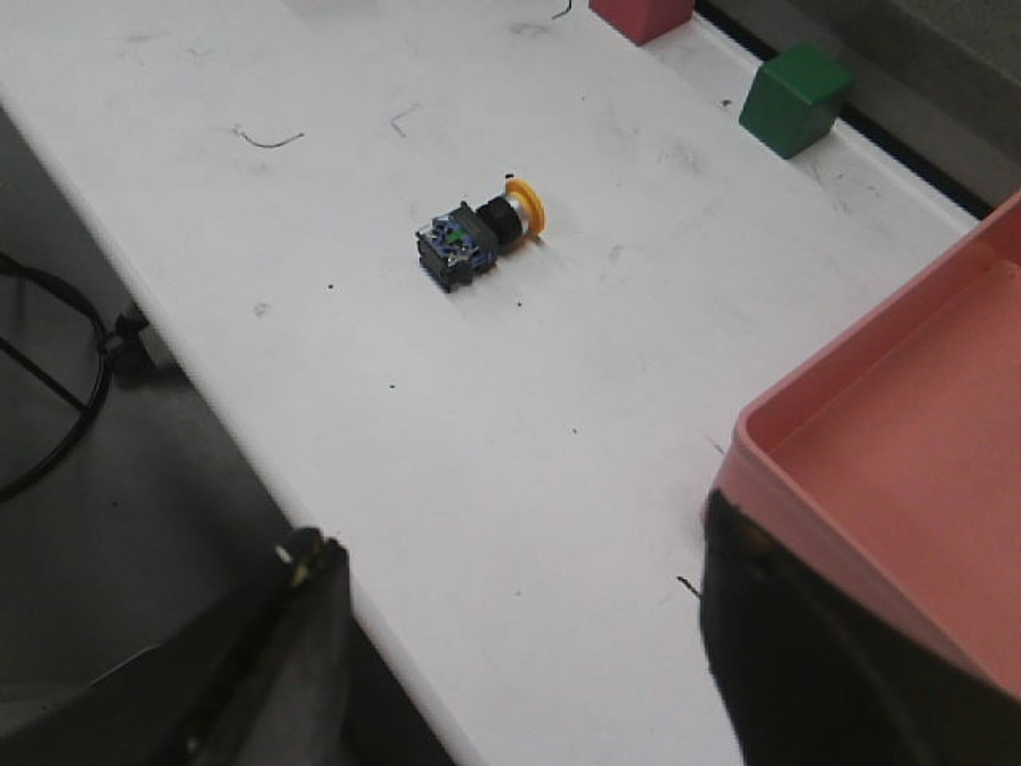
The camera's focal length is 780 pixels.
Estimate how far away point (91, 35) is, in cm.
58.2
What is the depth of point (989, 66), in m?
0.479
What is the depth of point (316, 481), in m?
0.416
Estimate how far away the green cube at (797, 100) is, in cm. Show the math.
Real size ≈ 6.4 cm
Endpoints: (757, 74), (831, 123)
Size in pixels = sqrt((831 - 757)^2 + (123 - 74)^2) = 89 px
Distance = focal length * real size / size in pixels = 780 * 6.4 / 89 = 56.1 cm
